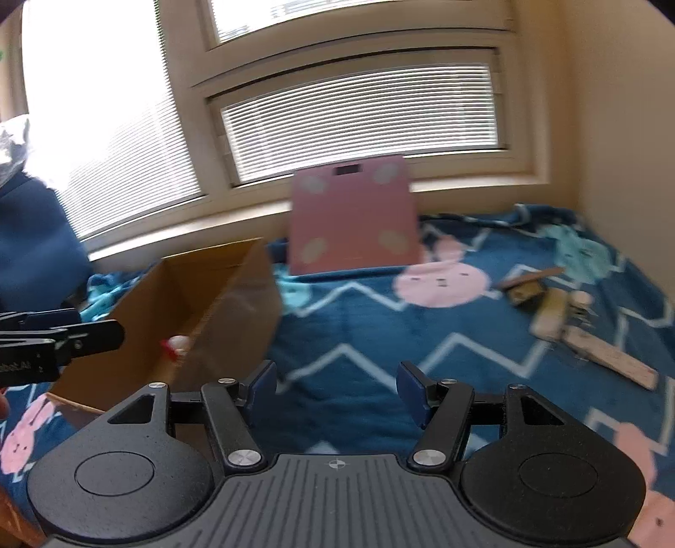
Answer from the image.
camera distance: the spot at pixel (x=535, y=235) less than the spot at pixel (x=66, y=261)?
yes
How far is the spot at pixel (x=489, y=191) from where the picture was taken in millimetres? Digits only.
588
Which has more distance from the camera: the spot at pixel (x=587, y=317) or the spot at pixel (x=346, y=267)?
spot at pixel (x=346, y=267)
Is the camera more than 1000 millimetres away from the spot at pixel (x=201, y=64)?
no
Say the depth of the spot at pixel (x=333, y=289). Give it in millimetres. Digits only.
544
